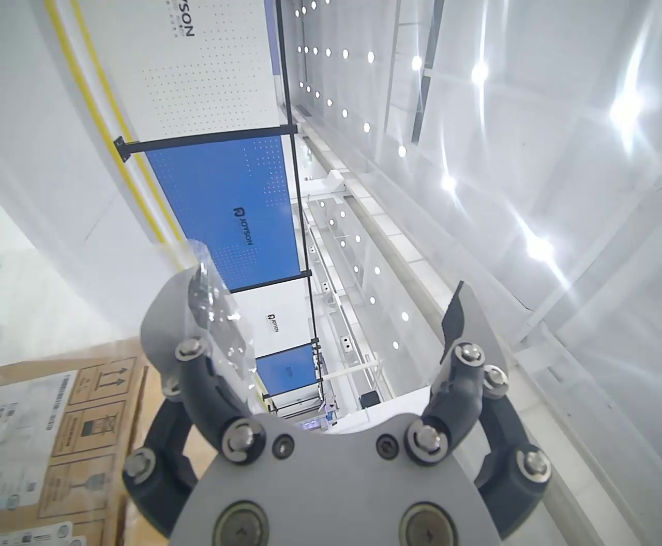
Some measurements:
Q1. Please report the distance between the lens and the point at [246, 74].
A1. 1497 mm

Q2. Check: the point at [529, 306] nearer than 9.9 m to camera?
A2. yes

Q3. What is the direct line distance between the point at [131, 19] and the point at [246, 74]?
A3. 633 mm

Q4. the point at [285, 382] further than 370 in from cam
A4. no

